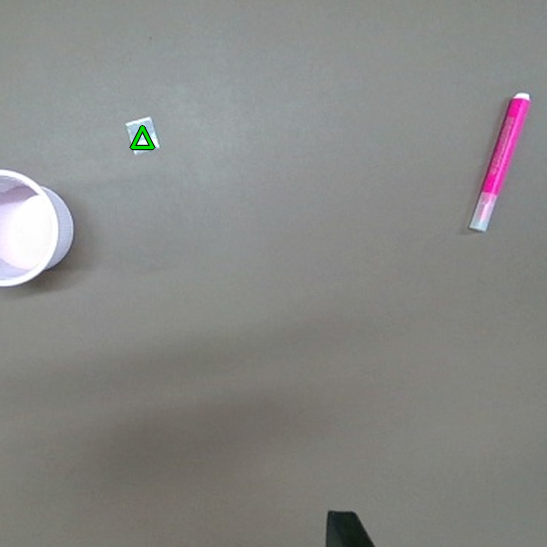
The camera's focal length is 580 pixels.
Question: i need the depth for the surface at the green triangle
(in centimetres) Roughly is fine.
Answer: Roughly 53cm from the viewpoint.

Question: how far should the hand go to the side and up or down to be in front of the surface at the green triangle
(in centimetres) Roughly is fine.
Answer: Move 4cm left and 18cm up to align with the surface at the green triangle.

